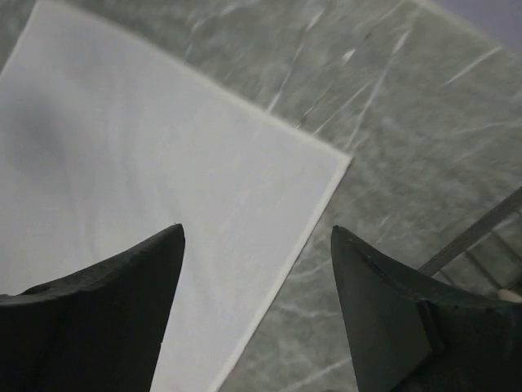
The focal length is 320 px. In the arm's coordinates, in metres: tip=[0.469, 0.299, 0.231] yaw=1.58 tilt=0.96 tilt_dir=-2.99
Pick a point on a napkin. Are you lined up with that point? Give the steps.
Napkin: at (162, 163)
Where the gripper would land if lowered straight down: (301, 223)
Gap right in the picture: about -0.170 m
Gap up in the picture: about 0.073 m
Picture right, in the arm's axes = (cos(yaw), sin(yaw)) = (cos(1.58), sin(1.58)) = (-0.009, 1.000)
Picture up, in the arm's axes = (-sin(yaw), cos(yaw)) = (-1.000, -0.009)
Move = gap right * picture right + gap up * picture up = -0.170 * (-0.009, 1.000) + 0.073 * (-1.000, -0.009) = (-0.071, -0.171) m
New position = tip + move = (0.469, 0.299) + (-0.071, -0.171) = (0.398, 0.128) m
Distance to move = sqrt((-0.071)^2 + (-0.171)^2) = 0.185 m
Lined up (within 0.02 m)? 0.185 >= 0.02, so no
